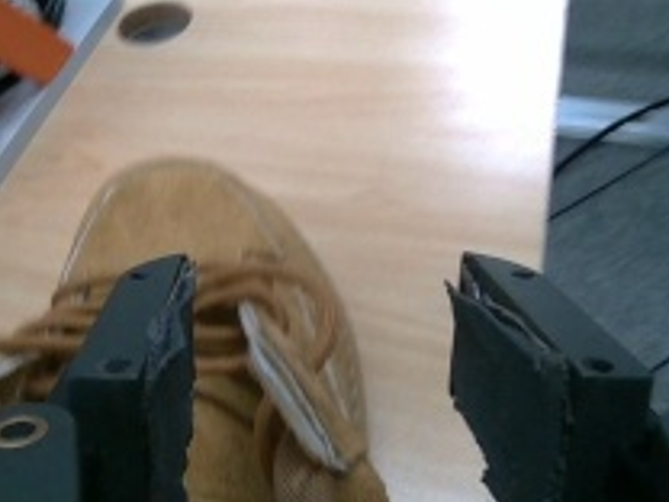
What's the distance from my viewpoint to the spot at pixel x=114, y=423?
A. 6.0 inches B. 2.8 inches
B. 2.8 inches

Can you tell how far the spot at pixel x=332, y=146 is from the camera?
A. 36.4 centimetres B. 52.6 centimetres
A. 36.4 centimetres

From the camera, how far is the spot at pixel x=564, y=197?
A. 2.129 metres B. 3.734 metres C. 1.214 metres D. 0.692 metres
C. 1.214 metres

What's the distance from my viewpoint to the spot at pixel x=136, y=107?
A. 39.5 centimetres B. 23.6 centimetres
A. 39.5 centimetres

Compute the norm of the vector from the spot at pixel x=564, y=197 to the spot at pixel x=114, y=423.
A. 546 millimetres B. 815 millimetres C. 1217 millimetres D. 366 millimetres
C. 1217 millimetres

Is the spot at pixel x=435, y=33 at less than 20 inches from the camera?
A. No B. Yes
B. Yes

